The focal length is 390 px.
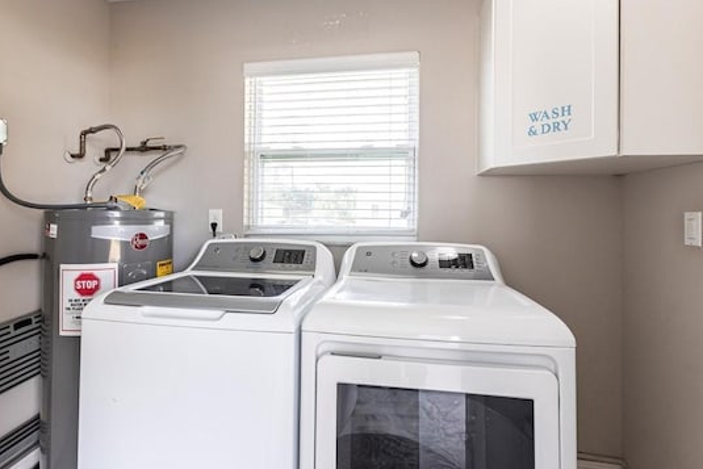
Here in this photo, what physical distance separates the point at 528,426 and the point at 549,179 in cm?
117

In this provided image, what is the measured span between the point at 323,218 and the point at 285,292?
73cm

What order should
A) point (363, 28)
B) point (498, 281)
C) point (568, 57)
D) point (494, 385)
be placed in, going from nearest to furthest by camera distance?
point (494, 385), point (568, 57), point (498, 281), point (363, 28)

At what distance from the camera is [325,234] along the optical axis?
78.2 inches

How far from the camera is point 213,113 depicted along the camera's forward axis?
6.71 ft

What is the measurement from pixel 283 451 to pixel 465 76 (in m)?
1.70

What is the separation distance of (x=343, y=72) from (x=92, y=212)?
1.30 meters

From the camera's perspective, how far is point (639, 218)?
165 cm

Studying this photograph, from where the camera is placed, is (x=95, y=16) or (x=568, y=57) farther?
(x=95, y=16)

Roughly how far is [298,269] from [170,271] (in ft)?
2.00

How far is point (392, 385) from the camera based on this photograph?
3.46ft

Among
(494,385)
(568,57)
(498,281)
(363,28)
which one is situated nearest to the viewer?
(494,385)

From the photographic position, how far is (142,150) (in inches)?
81.3

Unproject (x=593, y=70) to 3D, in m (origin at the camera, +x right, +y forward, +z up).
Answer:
(0.73, 1.21, 0.50)

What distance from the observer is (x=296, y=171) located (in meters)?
2.02

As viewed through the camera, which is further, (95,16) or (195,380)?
(95,16)

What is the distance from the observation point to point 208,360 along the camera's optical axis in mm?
1122

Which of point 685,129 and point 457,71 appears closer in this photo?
point 685,129

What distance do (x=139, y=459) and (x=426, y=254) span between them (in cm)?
123

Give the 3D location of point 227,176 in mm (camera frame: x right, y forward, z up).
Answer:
(-658, 2047, 309)

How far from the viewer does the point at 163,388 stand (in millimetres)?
1150

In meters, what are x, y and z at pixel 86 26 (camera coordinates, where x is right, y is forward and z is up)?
(-1.39, 1.95, 1.09)

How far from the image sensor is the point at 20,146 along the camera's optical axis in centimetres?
161
